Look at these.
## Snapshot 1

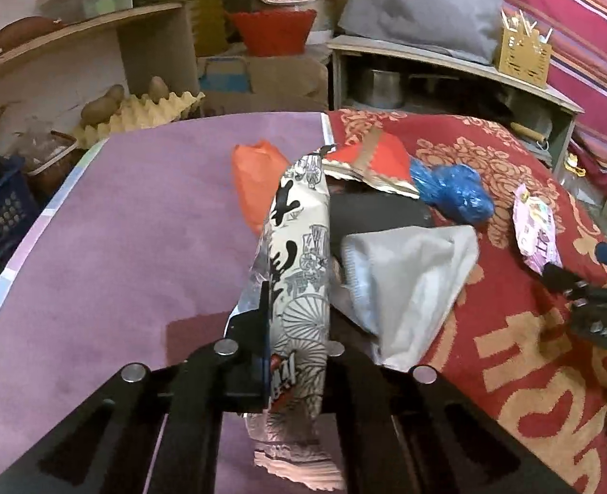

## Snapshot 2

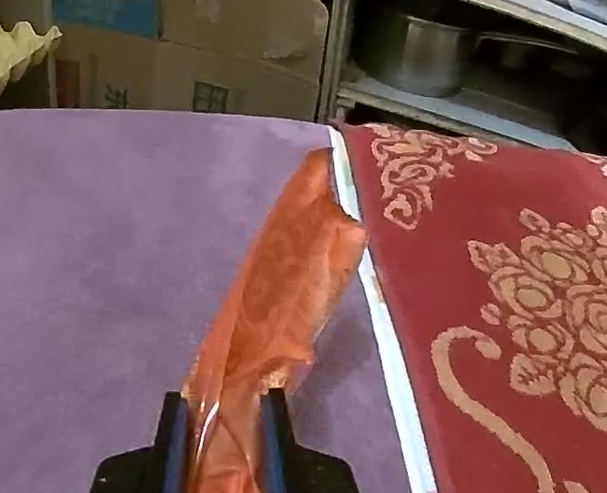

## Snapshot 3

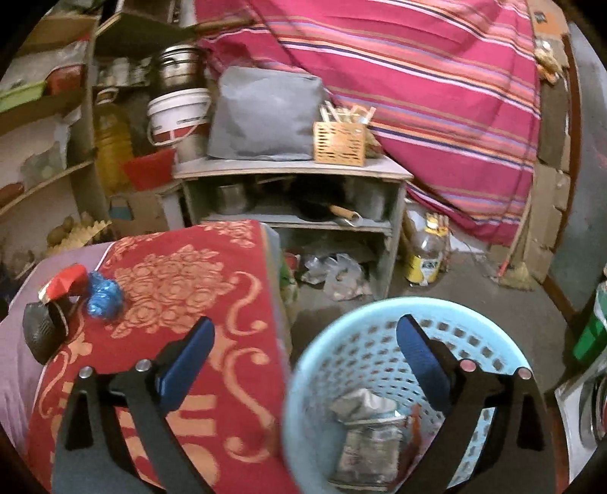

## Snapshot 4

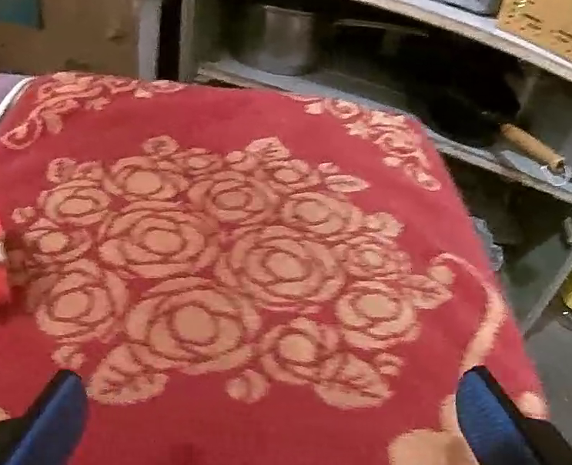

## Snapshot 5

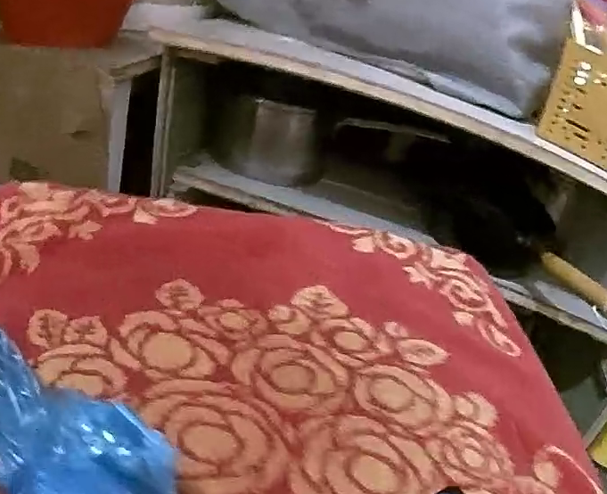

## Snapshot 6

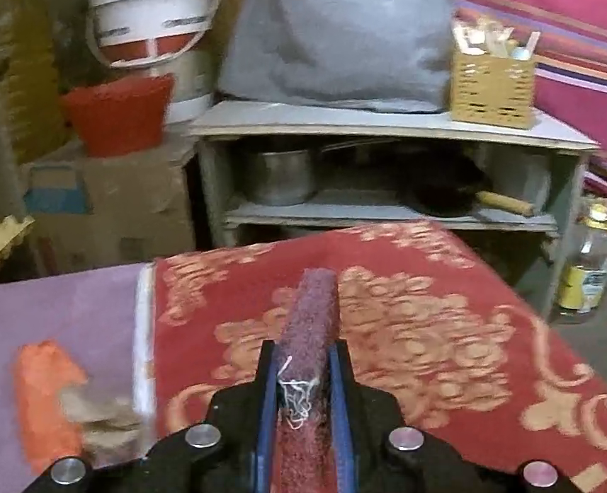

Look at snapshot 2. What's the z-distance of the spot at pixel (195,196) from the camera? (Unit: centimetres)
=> 31.4 centimetres
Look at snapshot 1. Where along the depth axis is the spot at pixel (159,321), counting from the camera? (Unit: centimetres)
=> 18.3 centimetres
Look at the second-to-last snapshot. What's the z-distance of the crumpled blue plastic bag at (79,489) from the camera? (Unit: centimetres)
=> 12.4 centimetres
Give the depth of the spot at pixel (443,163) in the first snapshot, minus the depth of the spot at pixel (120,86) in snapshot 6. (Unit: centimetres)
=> -40.7 centimetres
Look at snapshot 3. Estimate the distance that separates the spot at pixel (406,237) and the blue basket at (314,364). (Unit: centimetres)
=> 96.0 centimetres
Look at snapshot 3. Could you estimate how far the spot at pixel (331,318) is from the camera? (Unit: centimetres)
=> 87.4 centimetres
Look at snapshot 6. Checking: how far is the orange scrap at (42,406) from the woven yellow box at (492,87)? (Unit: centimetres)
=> 79.8 centimetres
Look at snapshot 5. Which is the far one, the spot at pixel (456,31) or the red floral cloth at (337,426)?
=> the spot at pixel (456,31)
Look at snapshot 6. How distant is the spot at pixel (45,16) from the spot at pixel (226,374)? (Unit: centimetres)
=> 89.9 centimetres
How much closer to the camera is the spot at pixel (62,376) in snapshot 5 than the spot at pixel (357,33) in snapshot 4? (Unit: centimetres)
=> 70.4 centimetres
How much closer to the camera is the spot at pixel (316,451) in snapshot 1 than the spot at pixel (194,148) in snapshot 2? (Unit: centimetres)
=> 26.8 centimetres
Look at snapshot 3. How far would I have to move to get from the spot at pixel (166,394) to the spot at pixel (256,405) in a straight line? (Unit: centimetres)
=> 12.4 centimetres
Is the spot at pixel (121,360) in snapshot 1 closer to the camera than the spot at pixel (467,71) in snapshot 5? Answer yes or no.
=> yes
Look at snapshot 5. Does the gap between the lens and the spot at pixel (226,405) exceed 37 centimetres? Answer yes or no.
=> no
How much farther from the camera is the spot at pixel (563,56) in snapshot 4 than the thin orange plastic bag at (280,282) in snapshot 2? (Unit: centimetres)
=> 40.1 centimetres
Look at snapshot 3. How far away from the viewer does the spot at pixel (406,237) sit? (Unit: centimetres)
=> 100.8 centimetres
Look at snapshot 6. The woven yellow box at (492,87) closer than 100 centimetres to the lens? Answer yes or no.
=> yes
